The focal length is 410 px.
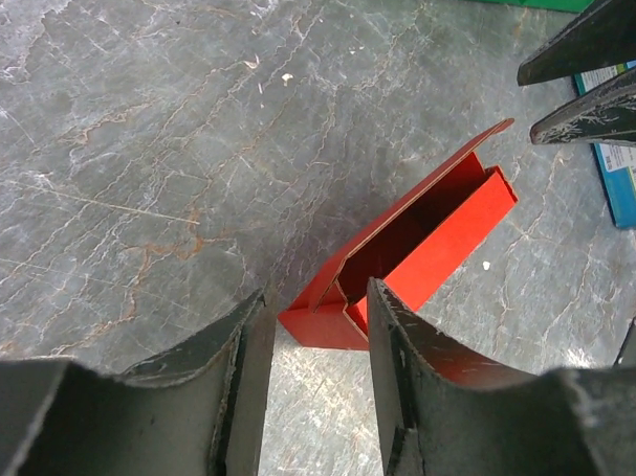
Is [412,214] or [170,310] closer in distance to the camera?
[170,310]

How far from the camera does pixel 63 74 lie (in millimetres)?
224

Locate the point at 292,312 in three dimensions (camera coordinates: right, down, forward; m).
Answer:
(-0.013, 0.040, 0.220)

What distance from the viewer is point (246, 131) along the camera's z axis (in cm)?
26.0

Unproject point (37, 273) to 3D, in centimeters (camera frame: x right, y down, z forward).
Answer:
(-13.4, 1.7, 19.7)

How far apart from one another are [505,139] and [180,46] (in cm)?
27.5

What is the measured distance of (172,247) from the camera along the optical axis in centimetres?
22.5

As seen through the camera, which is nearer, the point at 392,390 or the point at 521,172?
the point at 392,390

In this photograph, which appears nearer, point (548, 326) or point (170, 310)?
point (170, 310)

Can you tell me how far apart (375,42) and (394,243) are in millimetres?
167

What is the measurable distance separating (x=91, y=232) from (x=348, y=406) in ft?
0.563

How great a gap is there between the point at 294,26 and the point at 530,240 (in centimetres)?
25.4

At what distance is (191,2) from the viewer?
0.266m

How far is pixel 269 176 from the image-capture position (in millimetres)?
259

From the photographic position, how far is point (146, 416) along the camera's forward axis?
0.158 feet

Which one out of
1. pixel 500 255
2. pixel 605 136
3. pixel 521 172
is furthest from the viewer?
pixel 521 172

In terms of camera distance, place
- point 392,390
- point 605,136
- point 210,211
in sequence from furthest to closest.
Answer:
point 210,211, point 605,136, point 392,390

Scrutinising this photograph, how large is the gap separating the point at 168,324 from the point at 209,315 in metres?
0.021

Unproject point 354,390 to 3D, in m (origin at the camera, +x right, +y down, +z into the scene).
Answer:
(0.022, 0.092, 0.247)

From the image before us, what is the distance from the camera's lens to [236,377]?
0.279 feet

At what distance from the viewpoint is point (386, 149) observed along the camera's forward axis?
30.2 cm

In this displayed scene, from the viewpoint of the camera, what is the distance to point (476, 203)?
0.214 m
